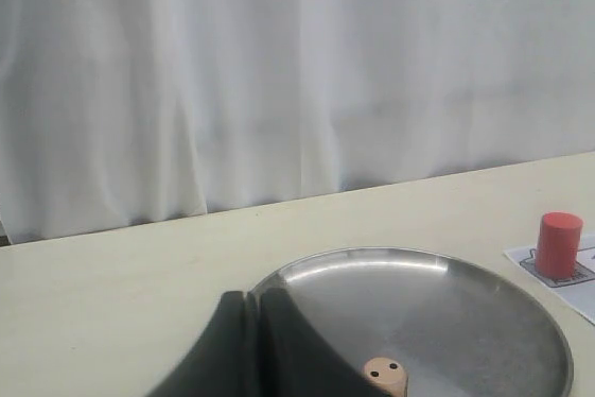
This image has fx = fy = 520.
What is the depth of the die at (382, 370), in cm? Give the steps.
True size ≈ 3.2 cm
Edge pixels: (368, 361), (406, 387)
Size in the image = sqrt((406 - 368)^2 + (387 - 361)^2) = 46 px
Distance from the camera = focal length * true size / size in the image = 520 * 3.2 / 46 = 36.2 cm
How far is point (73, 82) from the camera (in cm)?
59.8
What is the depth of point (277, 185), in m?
0.714
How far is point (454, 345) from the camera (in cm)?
41.5
